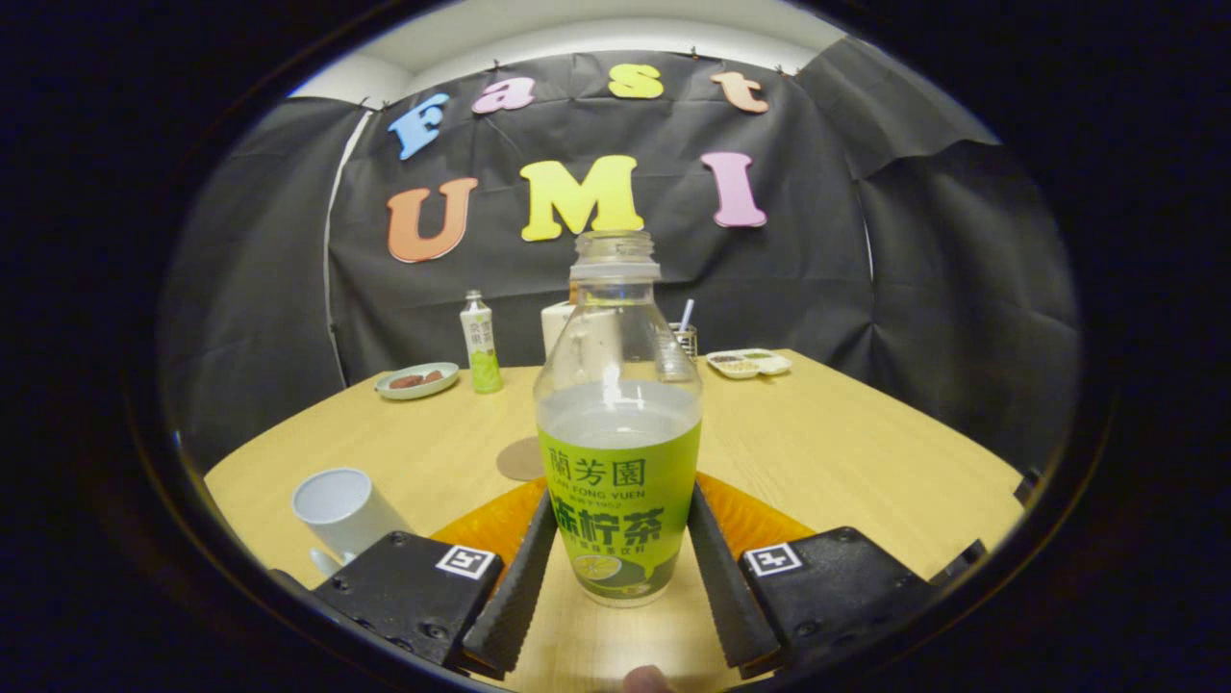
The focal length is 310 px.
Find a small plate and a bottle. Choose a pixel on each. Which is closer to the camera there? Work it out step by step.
Small plate: at (395, 393), depth: about 49.0 cm
Bottle: at (617, 386), depth: about 10.4 cm
Comparison: 10.4 < 49.0
Closer to the camera: bottle
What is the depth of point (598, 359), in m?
0.108
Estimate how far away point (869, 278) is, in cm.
70.1
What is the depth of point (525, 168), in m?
0.711
